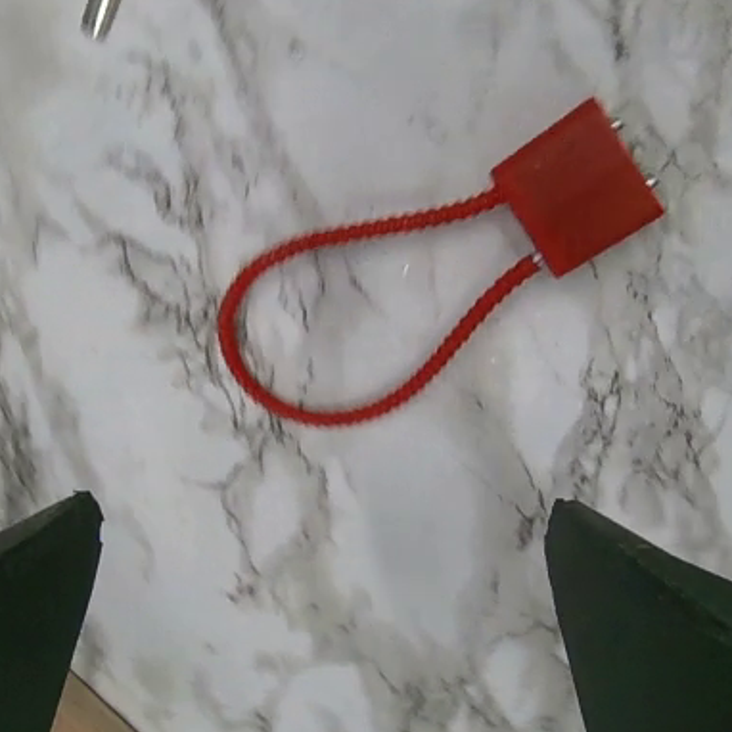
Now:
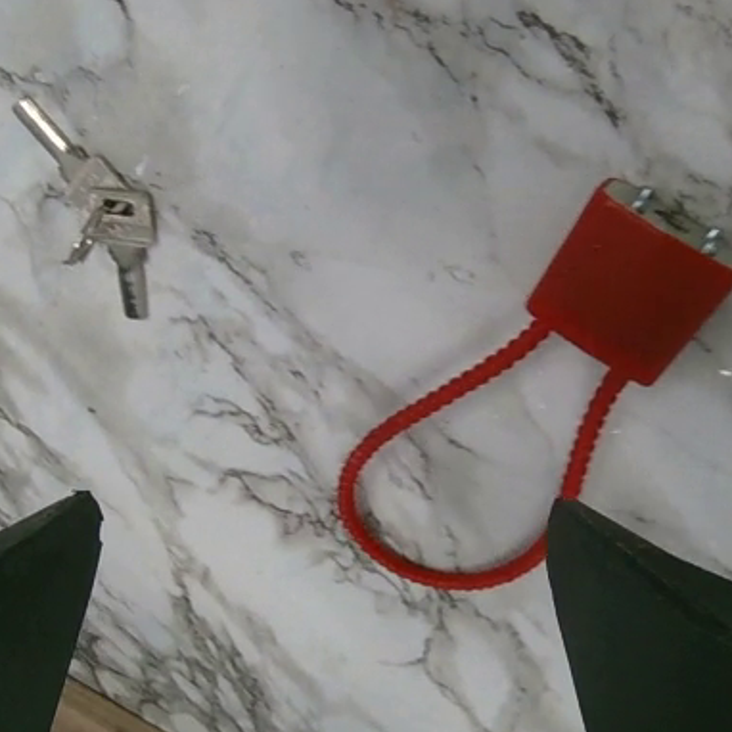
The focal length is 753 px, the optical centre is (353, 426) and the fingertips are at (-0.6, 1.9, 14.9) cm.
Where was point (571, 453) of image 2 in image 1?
[455, 327]
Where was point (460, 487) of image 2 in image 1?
[339, 326]
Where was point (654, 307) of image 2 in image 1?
[592, 212]
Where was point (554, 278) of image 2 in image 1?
[525, 158]
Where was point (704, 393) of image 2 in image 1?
[576, 311]
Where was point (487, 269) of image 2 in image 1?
[460, 134]
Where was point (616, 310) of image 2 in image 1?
[564, 203]
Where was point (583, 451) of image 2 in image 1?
[466, 328]
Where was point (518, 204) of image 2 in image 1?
[511, 89]
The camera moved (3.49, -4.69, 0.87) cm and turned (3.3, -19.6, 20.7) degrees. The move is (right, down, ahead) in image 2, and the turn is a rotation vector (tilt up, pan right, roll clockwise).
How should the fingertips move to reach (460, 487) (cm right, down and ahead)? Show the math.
Match in image 1: (339, 326)
Lens distortion: small
Corrected for the turn = (339, 326) rotated by (-3.3, 19.6, -20.7) degrees = (570, 330)
Disparity in y = 330 - 487 = -157 px
Pixels from centre = 330 - 426 = -96 px
Depth = (focal length * move down - pixels from centre * move ahead) / disparity = (753 * (-4.69) - (-96) * 0.87) / (-157) = (-3531.57 - (-83.52)) / (-157) = -3448.05 / (-157) = 22.0 cm
Right of the camera = (x - centre x) * depth / focal length = (460 - 353) * 22.0 / 753 = 3.1 cm
Down from the camera = (y - centre y) * depth / focal length = (487 - 426) * 22.0 / 753 = 1.8 cm
Offset = (right, down, depth) - fingertips = (3.1, 1.8, 22.0) - (-0.6, 1.9, 14.9) = (3.7, -0.1, 7.1) cm
Between the fingers? no
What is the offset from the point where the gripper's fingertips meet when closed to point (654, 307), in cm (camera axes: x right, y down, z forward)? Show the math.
Match in image 1: (592, 212)
Lens distortion: small
Corrected for the turn = (592, 212) rotated by (-3.3, 19.6, -20.7) degrees = (803, 95)
Disparity in y = 95 - 307 = -212 px
Pixels from centre = 95 - 426 = -331 px
Depth = (focal length * move down - pixels from centre * move ahead) / disparity = (753 * (-4.69) - (-331) * 0.87) / (-212) = (-3531.57 - (-287.97)) / (-212) = -3243.6 / (-212) = 15.3 cm
Right of the camera = (x - centre x) * depth / focal length = (654 - 353) * 15.3 / 753 = 6.1 cm
Down from the camera = (y - centre y) * depth / focal length = (307 - 426) * 15.3 / 753 = -2.4 cm
Offset = (right, down, depth) - fingertips = (6.1, -2.4, 15.3) - (-0.6, 1.9, 14.9) = (6.7, -4.3, 0.4) cm
Between the fingers? no
